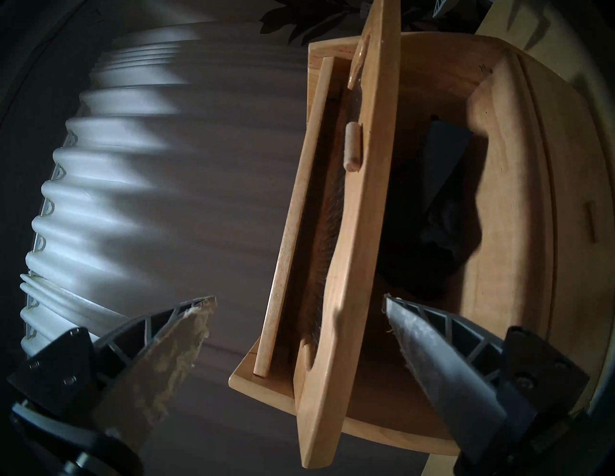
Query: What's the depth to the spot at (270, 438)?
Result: about 86.9 cm
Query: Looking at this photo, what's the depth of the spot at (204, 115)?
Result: about 116.7 cm
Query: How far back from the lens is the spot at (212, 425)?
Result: about 88.8 cm
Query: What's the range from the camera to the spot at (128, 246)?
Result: about 108.3 cm
